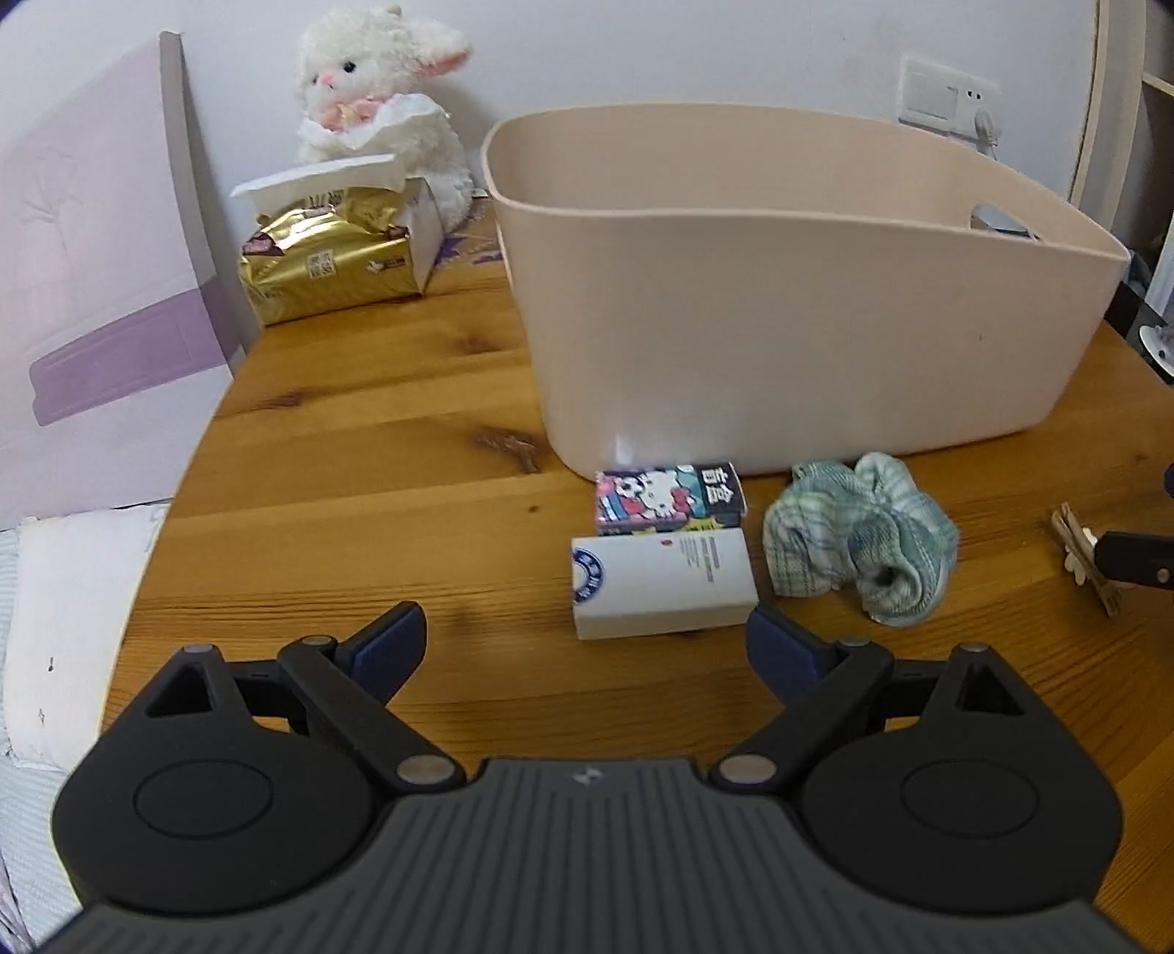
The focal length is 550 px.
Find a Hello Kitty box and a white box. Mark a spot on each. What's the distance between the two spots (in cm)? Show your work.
Hello Kitty box: at (668, 497), depth ≈ 18.8 cm
White box: at (661, 584), depth ≈ 17.5 cm
Offset in the image plane ≈ 2.8 cm
Depth offset = 18.8 - 17.5 = 1.3 cm
Straight-line distance = sqrt(offset in the image plane^2 + depth offset^2) = sqrt(2.8^2 + 1.3^2) = 3.1 cm
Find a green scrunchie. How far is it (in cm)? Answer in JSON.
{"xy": [859, 536], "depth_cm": 14.1}
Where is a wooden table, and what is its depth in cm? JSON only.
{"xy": [353, 456], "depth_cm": 24.8}
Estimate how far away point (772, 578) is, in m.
0.17
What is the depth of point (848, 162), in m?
0.29
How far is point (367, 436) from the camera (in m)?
0.26
